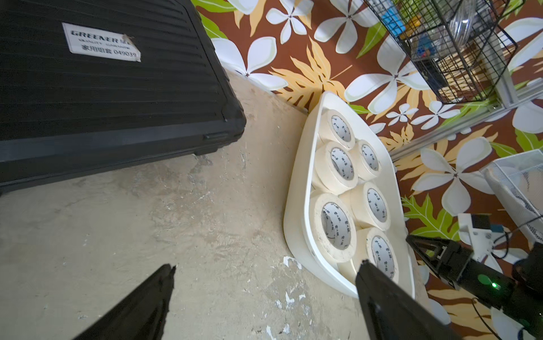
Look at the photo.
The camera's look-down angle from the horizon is 46 degrees.
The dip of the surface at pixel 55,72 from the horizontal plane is 1 degree.
